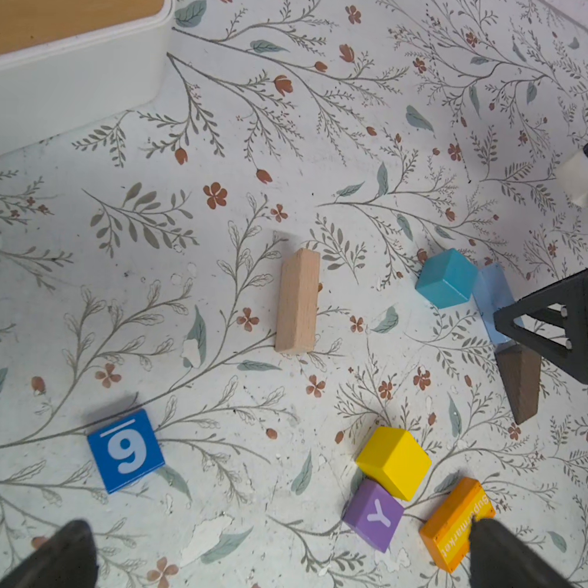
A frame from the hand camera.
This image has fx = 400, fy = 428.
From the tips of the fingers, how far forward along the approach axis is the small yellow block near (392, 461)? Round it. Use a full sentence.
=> To be level with the small yellow block near (392, 461), the gripper must still advance 12 centimeters.
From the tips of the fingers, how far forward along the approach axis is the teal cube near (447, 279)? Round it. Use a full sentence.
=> To be level with the teal cube near (447, 279), the gripper must still advance 21 centimeters.
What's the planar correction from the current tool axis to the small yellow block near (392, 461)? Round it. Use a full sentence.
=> The alignment correction needed for the small yellow block near (392, 461) in the gripper's frame is 7 centimeters to the right and 10 centimeters down.
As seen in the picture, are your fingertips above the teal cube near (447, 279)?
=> No.
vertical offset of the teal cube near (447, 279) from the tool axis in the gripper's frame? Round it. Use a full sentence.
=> The gripper's vertical error to the teal cube near (447, 279), expressed in its own frame, is 2 centimeters down.
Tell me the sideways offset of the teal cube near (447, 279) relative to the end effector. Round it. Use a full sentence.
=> The side-to-side move that centers the gripper on the teal cube near (447, 279) is 12 centimeters to the right.
